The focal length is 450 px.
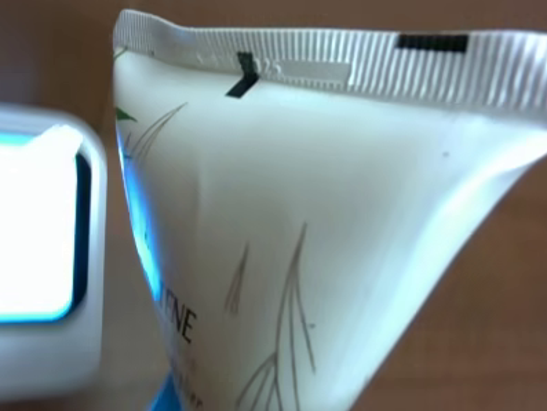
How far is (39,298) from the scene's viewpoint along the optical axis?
178 millimetres

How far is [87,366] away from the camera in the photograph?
0.200 meters

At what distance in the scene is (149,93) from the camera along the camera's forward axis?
101 mm

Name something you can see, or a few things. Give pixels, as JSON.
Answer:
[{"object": "tube", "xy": [352, 246]}]

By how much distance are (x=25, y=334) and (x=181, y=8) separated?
0.172m

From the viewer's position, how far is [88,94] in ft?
0.696

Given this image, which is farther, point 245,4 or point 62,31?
point 245,4

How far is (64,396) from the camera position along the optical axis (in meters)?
0.219

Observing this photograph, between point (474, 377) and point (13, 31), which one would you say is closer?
point (13, 31)

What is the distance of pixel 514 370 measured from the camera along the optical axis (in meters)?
0.382

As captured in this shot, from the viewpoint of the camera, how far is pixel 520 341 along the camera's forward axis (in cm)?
39.6

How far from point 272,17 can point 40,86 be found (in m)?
0.123

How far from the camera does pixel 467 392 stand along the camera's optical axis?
0.353m

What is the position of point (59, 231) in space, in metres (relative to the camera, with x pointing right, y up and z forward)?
(-0.092, -0.011, 0.185)

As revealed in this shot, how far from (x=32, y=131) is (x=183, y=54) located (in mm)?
126

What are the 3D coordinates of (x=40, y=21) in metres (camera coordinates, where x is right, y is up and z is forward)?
(-0.112, 0.089, 0.207)

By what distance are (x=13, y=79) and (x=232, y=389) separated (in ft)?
0.643

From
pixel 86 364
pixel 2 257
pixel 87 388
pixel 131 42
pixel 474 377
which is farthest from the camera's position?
pixel 474 377
